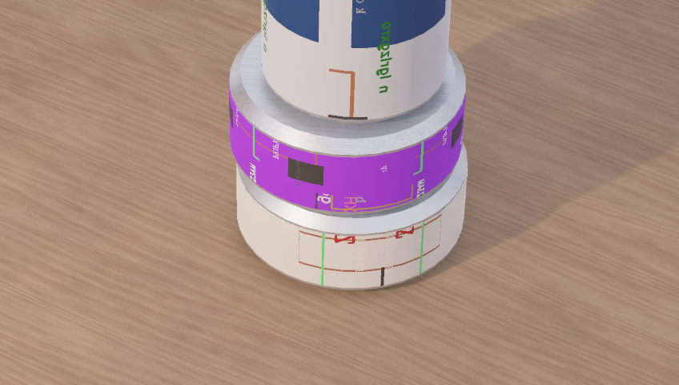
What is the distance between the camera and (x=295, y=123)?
2.774ft

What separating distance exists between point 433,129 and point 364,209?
0.038 metres

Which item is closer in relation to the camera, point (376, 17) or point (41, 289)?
point (376, 17)

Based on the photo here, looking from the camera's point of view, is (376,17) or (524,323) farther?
(524,323)

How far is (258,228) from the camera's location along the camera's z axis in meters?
0.882

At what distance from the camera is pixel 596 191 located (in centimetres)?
93.0

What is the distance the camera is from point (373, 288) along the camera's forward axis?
2.886 feet

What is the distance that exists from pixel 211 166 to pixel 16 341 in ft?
0.386

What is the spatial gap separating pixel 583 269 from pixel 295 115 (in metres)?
0.128

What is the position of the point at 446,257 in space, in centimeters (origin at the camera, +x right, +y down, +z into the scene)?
(4.0, 2.4, 89.9)

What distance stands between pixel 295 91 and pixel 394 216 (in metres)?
0.060

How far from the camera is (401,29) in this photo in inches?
32.25

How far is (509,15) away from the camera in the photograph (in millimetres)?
1014

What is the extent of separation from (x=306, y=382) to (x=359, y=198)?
0.067 meters

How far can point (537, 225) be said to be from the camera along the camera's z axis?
0.914m

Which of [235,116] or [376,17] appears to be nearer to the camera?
[376,17]

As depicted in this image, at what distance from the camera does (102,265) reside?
0.892 m

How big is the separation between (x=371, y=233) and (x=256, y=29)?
16.9cm

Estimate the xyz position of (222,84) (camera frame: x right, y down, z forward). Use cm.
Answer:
(-4.7, -4.3, 97.5)

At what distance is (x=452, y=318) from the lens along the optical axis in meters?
0.875

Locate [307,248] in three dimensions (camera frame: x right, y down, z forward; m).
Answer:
(-0.011, 0.020, 0.870)
